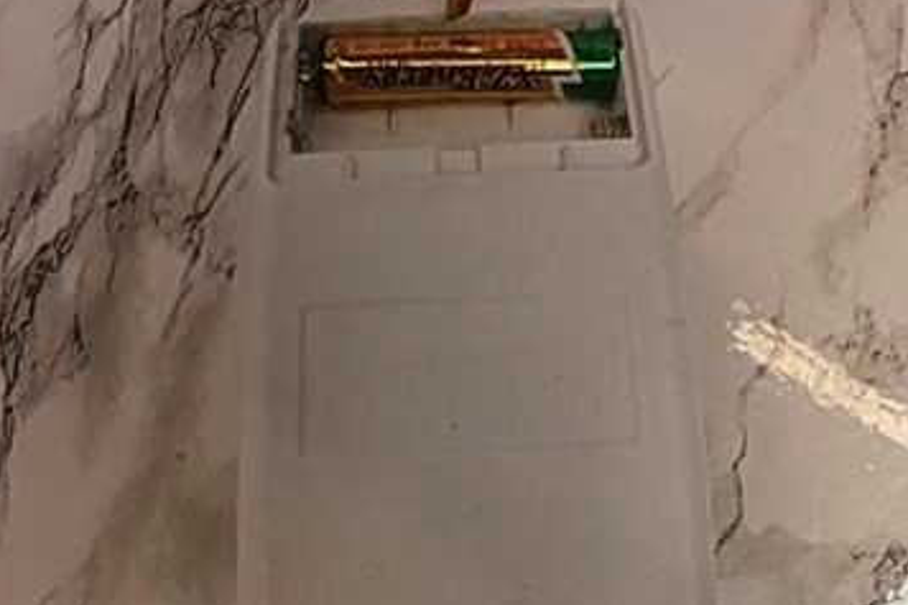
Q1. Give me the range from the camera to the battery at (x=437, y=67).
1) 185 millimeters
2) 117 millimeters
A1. 2) 117 millimeters

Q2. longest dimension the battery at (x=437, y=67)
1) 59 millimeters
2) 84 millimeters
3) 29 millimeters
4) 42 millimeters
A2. 4) 42 millimeters

